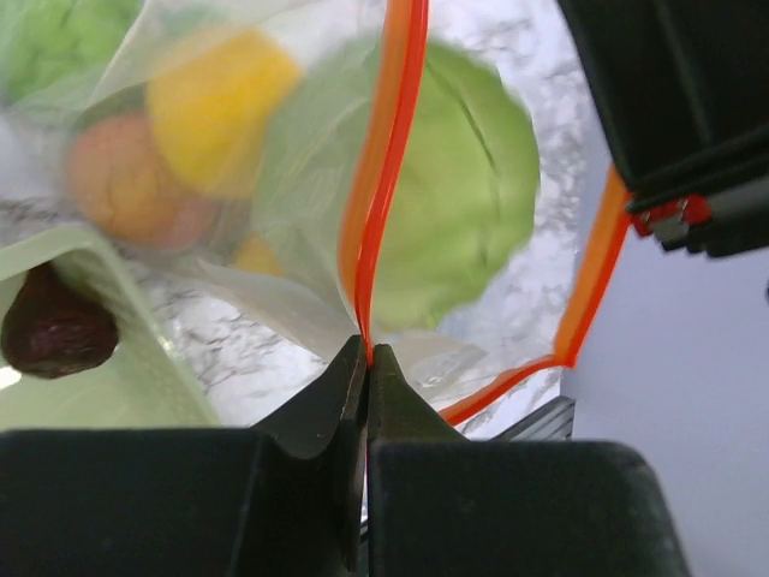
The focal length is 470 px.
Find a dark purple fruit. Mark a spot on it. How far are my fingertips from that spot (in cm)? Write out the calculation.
Where the fingertips would meet: pixel (367, 353), depth ≈ 14.9 cm
Dark purple fruit: pixel (60, 333), depth ≈ 22.7 cm
Forward = object depth - fingertip depth = 22.7 - 14.9 = 7.8 cm
Right of the fingertips ≈ -15.3 cm
Down from the fingertips ≈ 0.0 cm
Total distance = √(forward² + right² + down²) = √(7.8² + (-15.3)² + 0.0²) = 17.2 cm
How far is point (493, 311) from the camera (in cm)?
58.4
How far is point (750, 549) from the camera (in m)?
0.643
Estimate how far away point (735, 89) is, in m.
0.119
